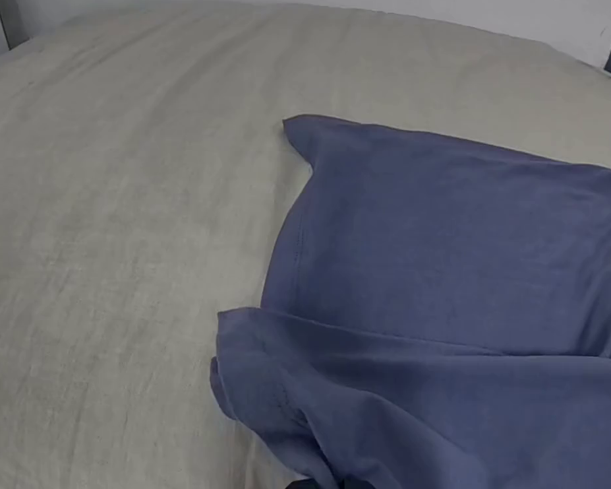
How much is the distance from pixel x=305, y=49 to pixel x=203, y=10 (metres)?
0.439 m
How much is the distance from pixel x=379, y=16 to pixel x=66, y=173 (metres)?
0.735 m
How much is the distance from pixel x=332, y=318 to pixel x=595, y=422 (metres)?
0.165 m
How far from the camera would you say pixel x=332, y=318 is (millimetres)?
195 mm
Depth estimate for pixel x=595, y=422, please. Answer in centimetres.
15.0 cm
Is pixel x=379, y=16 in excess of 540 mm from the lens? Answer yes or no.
yes
